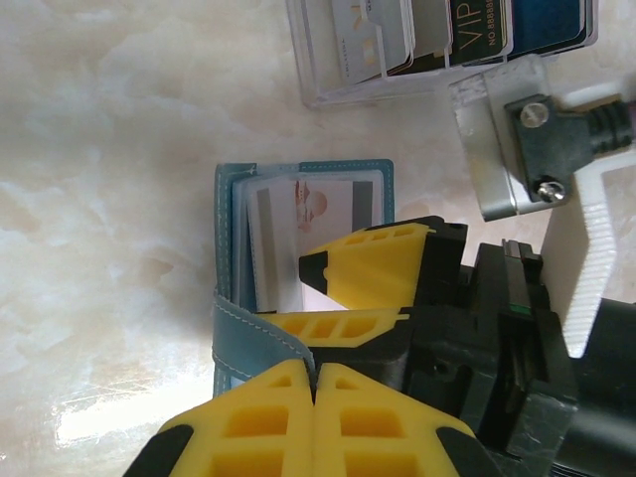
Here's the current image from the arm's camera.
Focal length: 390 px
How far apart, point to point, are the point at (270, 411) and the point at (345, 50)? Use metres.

About 0.184 m, straight-line.

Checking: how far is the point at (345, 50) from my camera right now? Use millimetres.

Maybe 200 mm.

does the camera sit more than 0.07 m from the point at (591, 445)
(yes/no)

yes

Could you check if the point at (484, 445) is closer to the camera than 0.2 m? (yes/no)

yes

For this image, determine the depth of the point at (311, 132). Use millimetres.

Depth: 209 mm.

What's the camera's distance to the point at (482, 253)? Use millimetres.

Depth: 142 mm.

